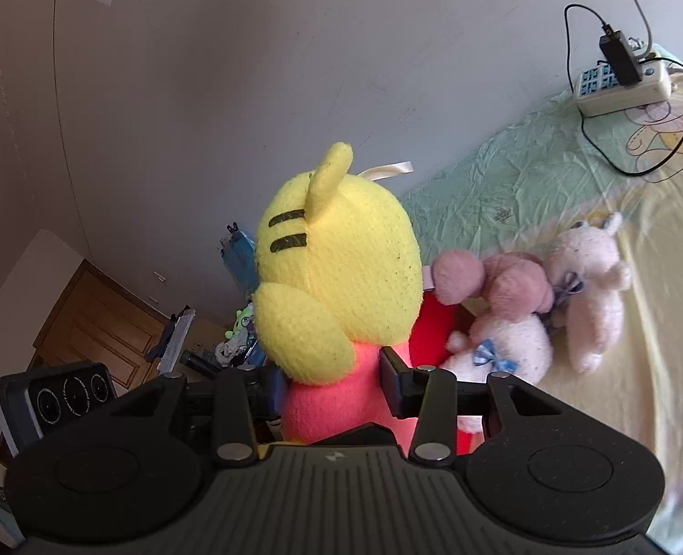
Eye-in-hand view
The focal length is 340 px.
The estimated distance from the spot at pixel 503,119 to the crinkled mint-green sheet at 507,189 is 19.0 centimeters.
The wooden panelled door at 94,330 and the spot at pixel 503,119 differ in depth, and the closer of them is the spot at pixel 503,119.
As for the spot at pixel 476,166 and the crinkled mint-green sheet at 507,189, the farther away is the spot at pixel 476,166.
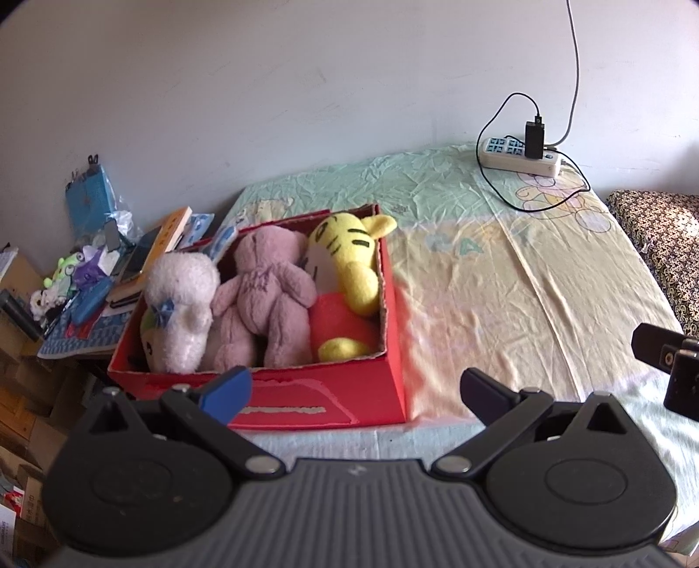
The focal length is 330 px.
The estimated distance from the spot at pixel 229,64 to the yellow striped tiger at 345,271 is 62.1 centimeters.
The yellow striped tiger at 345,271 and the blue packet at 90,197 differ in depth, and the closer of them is the yellow striped tiger.
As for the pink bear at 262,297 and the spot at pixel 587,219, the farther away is the spot at pixel 587,219.
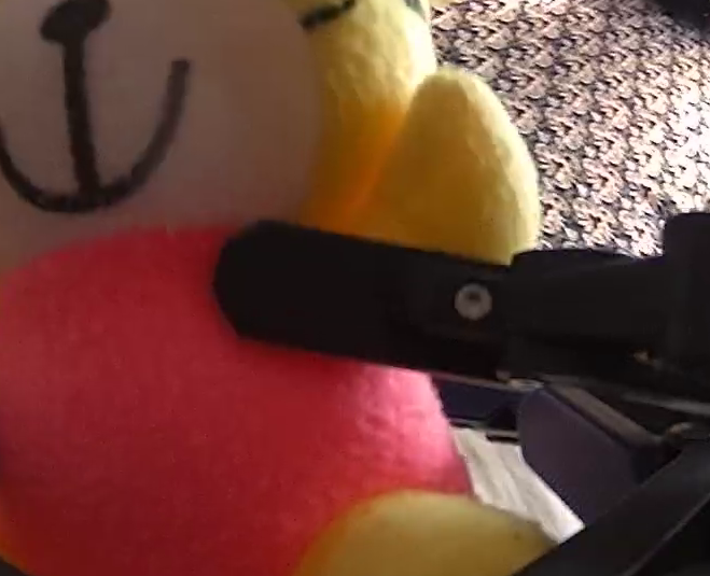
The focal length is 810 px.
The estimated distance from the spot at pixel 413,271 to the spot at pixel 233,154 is 3.1 centimeters.
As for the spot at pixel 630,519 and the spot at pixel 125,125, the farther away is the spot at pixel 125,125.
